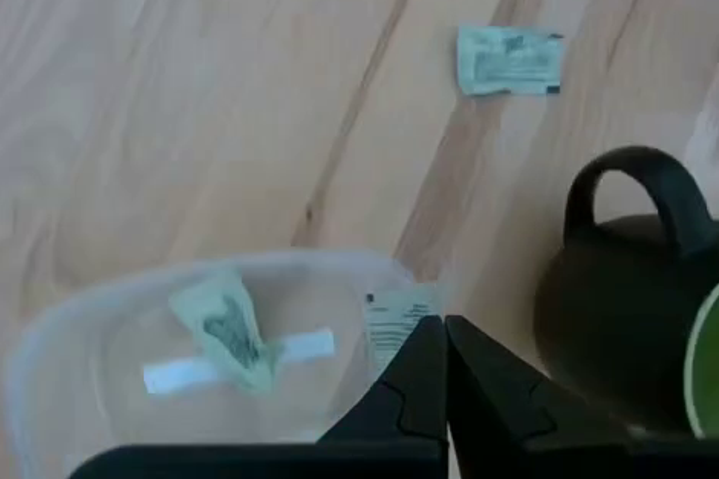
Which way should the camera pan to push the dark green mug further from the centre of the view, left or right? Left
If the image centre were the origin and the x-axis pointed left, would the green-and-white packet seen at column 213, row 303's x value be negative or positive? Positive
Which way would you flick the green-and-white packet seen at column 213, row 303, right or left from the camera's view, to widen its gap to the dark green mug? Left
